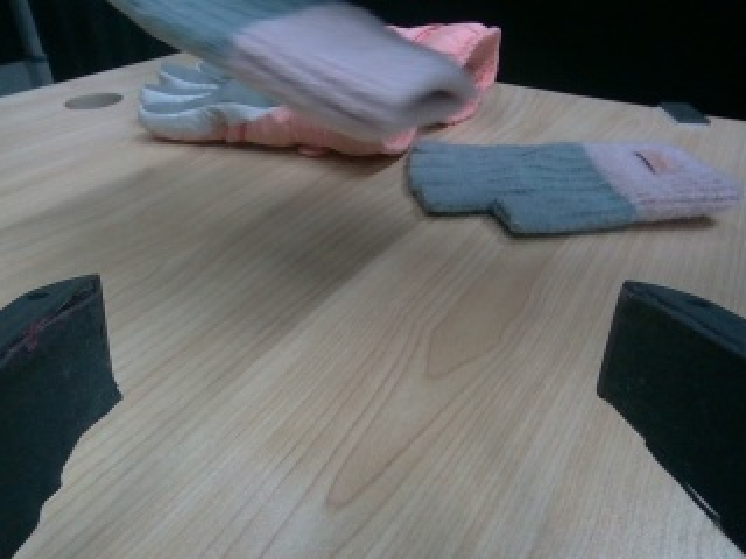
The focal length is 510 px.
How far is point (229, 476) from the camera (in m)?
0.143
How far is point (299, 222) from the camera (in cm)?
26.1
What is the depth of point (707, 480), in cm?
7.1
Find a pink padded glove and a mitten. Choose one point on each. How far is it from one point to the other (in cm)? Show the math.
Pink padded glove: at (199, 108), depth ≈ 33.5 cm
Mitten: at (553, 187), depth ≈ 26.7 cm
Difference in the image plane ≈ 21.3 cm
Depth difference = 33.5 − 26.7 = 6.8 cm
Distance = √(difference in the image plane² + depth difference²) = √(21.3² + 6.8²) = 22.4 cm
